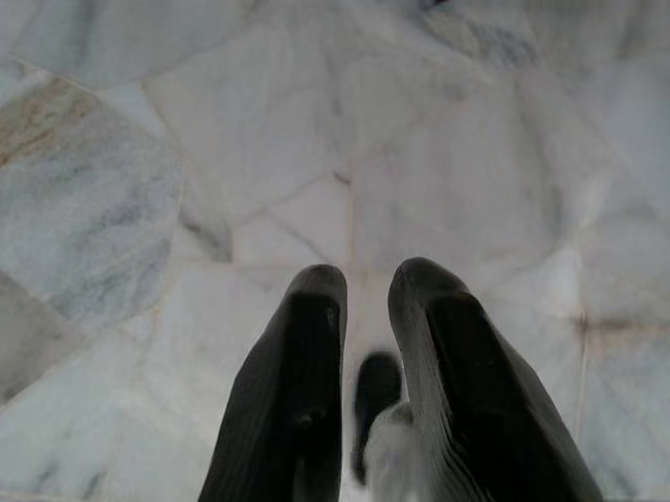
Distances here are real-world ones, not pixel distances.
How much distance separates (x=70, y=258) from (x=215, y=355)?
293 mm

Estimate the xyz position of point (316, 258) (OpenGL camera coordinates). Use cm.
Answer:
(-3.6, -1.4, -71.0)

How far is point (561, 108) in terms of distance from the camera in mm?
817

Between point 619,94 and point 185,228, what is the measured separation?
0.87m

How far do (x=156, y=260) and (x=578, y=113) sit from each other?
0.83 m

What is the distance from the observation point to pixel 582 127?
811 millimetres

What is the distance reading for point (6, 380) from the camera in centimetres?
67.0

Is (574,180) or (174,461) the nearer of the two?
(174,461)

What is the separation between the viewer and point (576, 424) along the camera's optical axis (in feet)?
2.21

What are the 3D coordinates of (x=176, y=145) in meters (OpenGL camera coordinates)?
(-0.286, 0.185, -0.748)

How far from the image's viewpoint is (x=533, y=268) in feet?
2.35

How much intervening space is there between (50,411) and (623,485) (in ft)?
2.96

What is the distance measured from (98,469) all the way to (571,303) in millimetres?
798

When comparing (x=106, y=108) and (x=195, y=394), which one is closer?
(x=195, y=394)

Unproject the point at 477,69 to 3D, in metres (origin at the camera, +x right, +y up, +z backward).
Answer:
(0.266, 0.345, -0.806)

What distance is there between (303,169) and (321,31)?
0.964ft

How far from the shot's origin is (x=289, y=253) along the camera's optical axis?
0.71 metres

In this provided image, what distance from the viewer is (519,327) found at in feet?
2.28

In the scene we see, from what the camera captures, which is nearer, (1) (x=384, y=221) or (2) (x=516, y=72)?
(1) (x=384, y=221)

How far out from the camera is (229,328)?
0.69 metres

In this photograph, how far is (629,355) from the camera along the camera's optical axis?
2.274 ft
